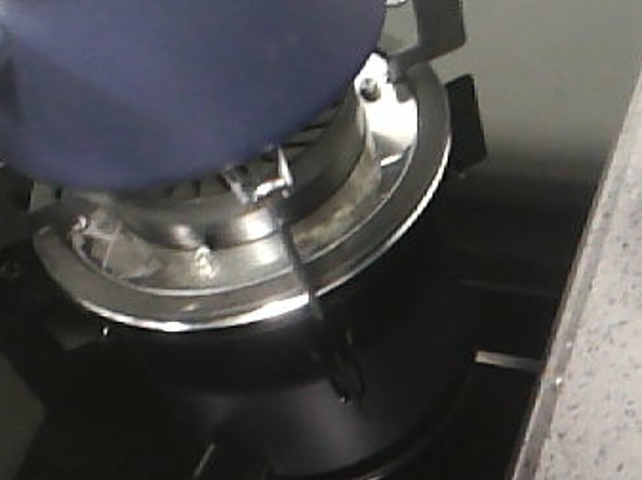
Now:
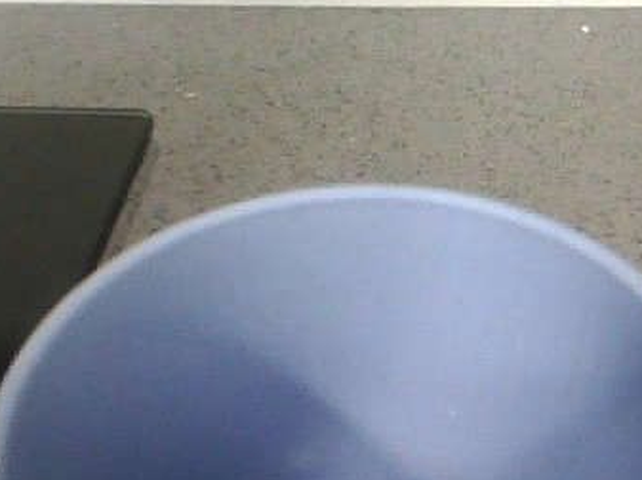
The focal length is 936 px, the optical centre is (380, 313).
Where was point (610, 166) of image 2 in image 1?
out of view
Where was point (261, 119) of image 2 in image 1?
out of view
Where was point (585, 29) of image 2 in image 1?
out of view
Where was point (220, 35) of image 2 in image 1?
out of view
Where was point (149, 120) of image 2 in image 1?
out of view
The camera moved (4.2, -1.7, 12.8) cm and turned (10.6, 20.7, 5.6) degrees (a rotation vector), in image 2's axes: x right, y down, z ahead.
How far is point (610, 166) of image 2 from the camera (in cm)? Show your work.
Same point in image 1: out of view, so can't triangulate
Depth by eye ≈ 33.8 cm
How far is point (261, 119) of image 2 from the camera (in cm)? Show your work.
Same point in image 1: out of view, so can't triangulate
Depth by eye ≈ 36.0 cm
